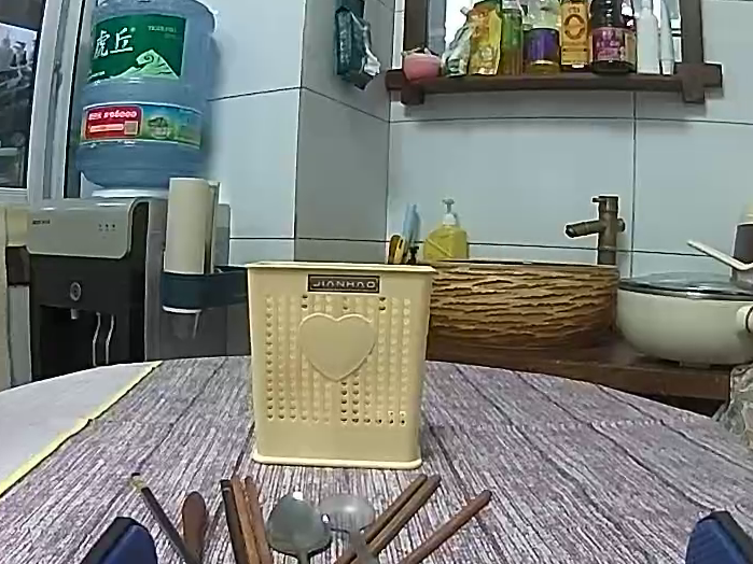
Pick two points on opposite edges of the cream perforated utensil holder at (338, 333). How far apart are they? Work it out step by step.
Actual size ≈ 13.0 cm
Edges: (253, 362), (424, 367)
Apparent size = √((424 - 253)² + (367 - 362)²) = 171 px
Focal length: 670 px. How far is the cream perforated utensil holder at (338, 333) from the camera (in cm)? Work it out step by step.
Distance = focal length · actual size / apparent size = 670 · 13.0 / 171 = 50.9 cm
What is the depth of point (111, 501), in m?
0.403
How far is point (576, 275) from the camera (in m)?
1.083
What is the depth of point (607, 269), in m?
1.137
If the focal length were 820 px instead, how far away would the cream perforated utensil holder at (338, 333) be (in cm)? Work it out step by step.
Distance = focal length · actual size / apparent size = 820 · 13.0 / 171 = 62.3 cm
